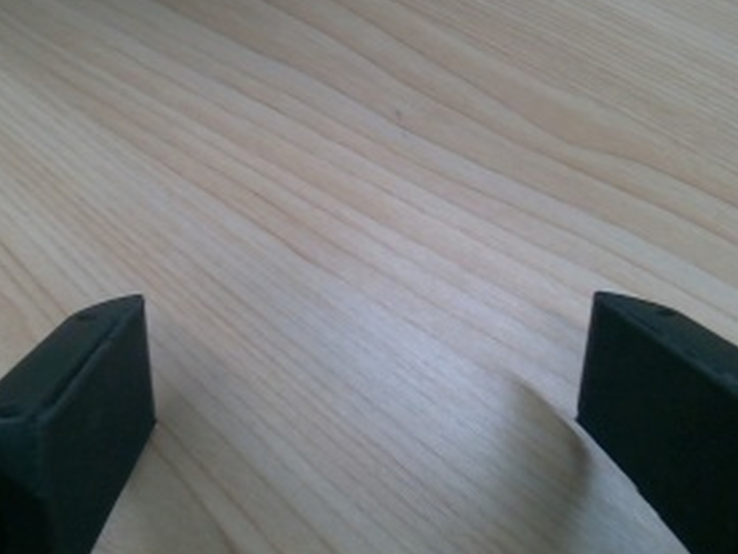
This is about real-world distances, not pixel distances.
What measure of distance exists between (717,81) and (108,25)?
16.6cm

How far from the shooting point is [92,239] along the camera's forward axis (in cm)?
11.7

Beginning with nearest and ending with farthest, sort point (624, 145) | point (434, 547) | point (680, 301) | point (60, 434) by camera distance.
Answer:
1. point (60, 434)
2. point (434, 547)
3. point (680, 301)
4. point (624, 145)

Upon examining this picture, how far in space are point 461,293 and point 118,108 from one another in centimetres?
9.2

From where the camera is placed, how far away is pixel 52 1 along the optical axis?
0.502 ft

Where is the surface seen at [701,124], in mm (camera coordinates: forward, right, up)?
(158, 86, 39)

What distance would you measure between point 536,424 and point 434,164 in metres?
0.063

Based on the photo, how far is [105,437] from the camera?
2.75 inches

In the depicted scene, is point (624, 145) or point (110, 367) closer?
point (110, 367)

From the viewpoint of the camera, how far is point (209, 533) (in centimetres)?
9.2

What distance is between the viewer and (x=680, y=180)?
0.146 meters

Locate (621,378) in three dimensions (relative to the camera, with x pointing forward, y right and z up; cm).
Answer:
(8.4, 3.5, -1.4)

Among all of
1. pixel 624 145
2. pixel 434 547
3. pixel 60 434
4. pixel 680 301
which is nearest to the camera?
pixel 60 434

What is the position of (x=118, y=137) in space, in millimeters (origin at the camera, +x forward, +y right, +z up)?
(131, -58, 32)

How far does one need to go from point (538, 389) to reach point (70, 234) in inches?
3.91

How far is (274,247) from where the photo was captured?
0.398 ft

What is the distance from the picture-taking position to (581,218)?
136mm

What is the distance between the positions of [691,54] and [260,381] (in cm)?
15.3

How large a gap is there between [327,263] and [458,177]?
0.129 feet

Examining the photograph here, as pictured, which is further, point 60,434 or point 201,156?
point 201,156

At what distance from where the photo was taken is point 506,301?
0.122 metres

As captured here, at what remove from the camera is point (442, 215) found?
13.2 cm

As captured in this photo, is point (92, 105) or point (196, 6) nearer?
point (92, 105)
